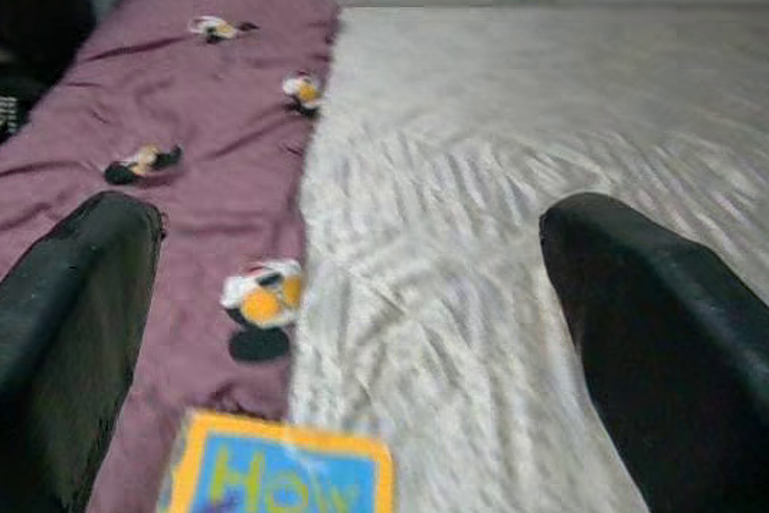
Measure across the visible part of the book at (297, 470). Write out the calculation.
Actual span ≈ 16.0 cm
Endpoints: (170, 470), (392, 470)
Span in pixels = 392 − 170 = 222 px
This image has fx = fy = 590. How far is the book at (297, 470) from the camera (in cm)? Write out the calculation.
Distance = focal length × actual span ÷ span in pixels = 590 × 16.0 ÷ 222 = 42.5 cm
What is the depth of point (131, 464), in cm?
40.4
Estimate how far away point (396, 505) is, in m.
0.414
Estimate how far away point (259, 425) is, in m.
0.450
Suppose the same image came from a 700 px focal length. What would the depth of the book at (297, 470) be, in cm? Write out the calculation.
Distance = focal length × actual span ÷ span in pixels = 700 × 16.0 ÷ 222 = 50.5 cm
